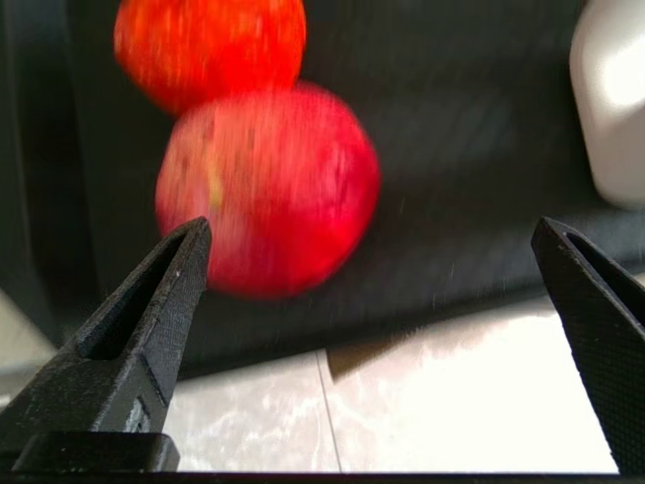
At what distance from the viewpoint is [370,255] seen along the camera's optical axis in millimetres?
203

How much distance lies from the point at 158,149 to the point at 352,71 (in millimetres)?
105

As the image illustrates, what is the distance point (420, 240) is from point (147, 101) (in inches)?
6.14

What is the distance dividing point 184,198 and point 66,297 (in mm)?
97

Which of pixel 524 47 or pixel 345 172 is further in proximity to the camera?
pixel 524 47

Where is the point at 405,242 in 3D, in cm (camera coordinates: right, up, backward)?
(3.8, 0.0, -20.3)

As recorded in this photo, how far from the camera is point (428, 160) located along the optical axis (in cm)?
20.7

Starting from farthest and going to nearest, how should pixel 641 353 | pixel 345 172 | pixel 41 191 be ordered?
pixel 41 191 → pixel 345 172 → pixel 641 353

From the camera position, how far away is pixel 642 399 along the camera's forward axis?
0.247 feet

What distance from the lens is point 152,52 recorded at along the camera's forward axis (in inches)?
6.67

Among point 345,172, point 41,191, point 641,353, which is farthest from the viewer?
point 41,191

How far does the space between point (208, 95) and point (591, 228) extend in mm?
177

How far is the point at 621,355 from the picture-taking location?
8.1 cm

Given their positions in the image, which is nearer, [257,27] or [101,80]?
[257,27]

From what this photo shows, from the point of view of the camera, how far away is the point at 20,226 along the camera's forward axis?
0.653 ft

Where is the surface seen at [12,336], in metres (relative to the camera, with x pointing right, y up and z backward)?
(-0.167, -0.051, -0.240)

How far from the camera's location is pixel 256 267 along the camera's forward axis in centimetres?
15.3

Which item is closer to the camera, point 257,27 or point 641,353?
point 641,353

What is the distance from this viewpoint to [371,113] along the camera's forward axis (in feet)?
0.70

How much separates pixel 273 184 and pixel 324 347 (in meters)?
0.09

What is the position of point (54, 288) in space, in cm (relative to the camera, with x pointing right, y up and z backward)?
(-12.1, -2.1, -20.1)

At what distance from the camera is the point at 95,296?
0.22 meters

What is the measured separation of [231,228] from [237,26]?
0.257ft
